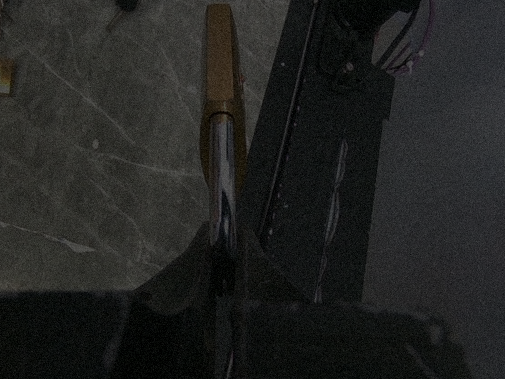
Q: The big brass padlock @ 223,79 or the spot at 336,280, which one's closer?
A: the big brass padlock @ 223,79
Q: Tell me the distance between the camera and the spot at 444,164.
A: 46.8 cm
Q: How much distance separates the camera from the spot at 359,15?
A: 41.8 cm
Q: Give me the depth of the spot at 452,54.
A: 52.9 cm
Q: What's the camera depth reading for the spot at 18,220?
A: 26.7 cm
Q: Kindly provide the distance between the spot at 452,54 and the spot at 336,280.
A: 39.6 cm
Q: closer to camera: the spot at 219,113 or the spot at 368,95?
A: the spot at 219,113
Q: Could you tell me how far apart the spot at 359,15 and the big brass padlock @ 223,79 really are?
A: 37.1 cm
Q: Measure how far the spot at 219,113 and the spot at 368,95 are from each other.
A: 37.0 cm
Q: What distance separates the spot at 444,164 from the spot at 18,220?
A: 47.8 cm
